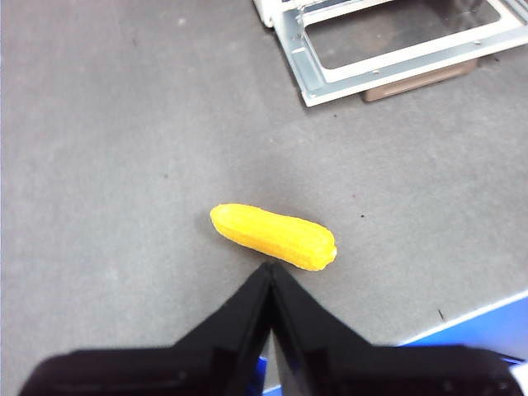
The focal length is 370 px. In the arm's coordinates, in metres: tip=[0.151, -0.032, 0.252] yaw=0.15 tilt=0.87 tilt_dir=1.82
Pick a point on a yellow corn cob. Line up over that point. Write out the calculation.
Yellow corn cob: pixel (298, 241)
Spot straight below the gripper: (304, 364)
Gap right in the picture ~ 0.001 m
Gap up in the picture ~ 0.100 m
Picture right, in the arm's axes = (cos(yaw), sin(yaw)) = (cos(0.15), sin(0.15)) = (0.989, 0.149)
Picture up, in the arm's axes = (-sin(yaw), cos(yaw)) = (-0.149, 0.989)
Move = gap right * picture right + gap up * picture up = 0.001 * (0.989, 0.149) + 0.100 * (-0.149, 0.989) = (-0.014, 0.099) m
Goal = tip + move = (0.151, -0.032) + (-0.014, 0.099) = (0.137, 0.067) m
Length of the move = sqrt((-0.014)**2 + 0.099**2) = 0.100 m
Lined up before moving (within 0.02 m)? 0.100 >= 0.02, so no
